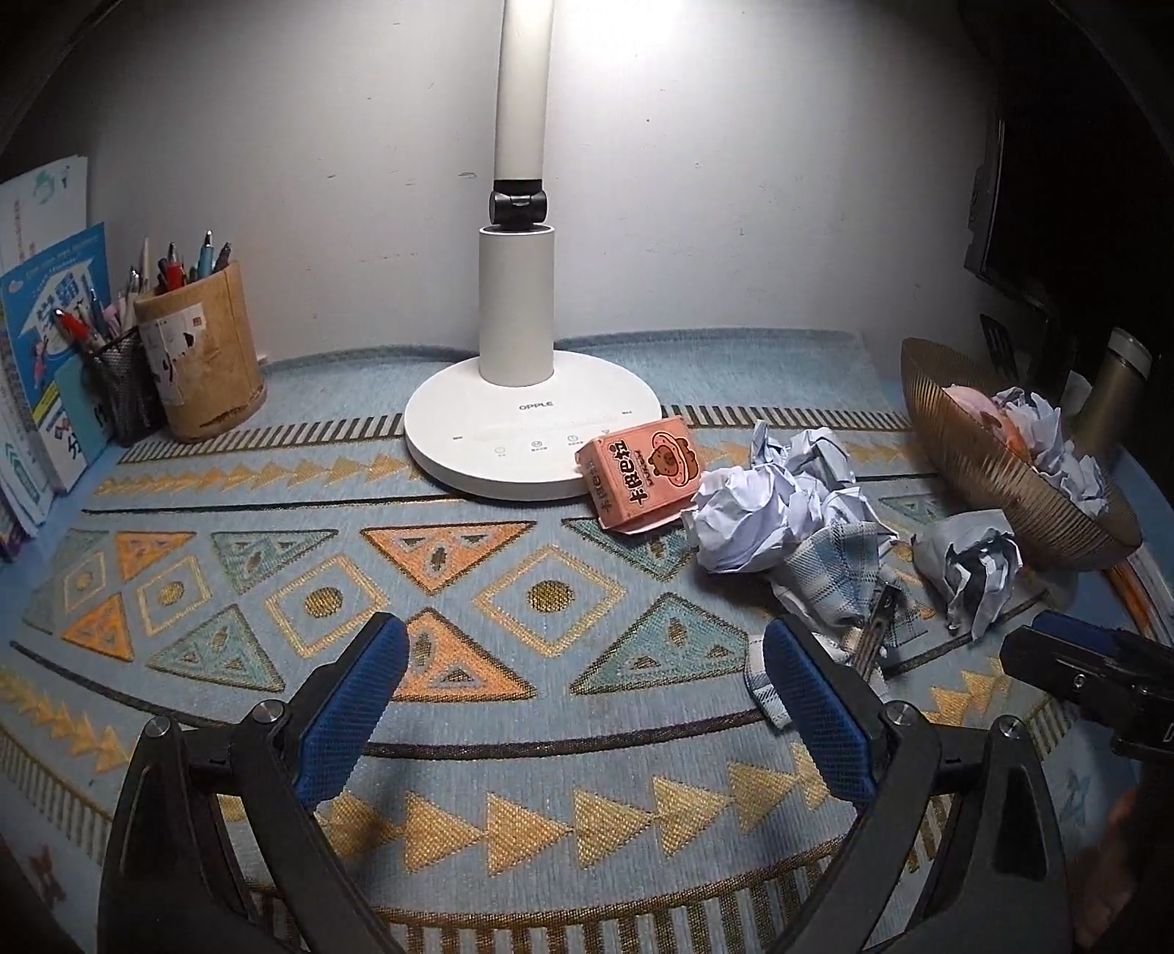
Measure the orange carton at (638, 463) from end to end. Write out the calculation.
Physical size ≈ 4.6 cm
Opposite edges: (626, 429), (660, 523)
Apparent size = √((660 − 626)² + (523 − 429)²) = 100 px
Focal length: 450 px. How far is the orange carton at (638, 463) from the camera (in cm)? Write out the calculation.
Distance = focal length × physical size / apparent size = 450 × 4.6 / 100 = 20.7 cm
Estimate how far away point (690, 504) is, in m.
0.216
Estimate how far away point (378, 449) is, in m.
0.254
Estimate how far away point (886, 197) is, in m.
0.278
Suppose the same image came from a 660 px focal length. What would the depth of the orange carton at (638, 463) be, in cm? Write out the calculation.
Distance = focal length × physical size / apparent size = 660 × 4.6 / 100 = 30.4 cm
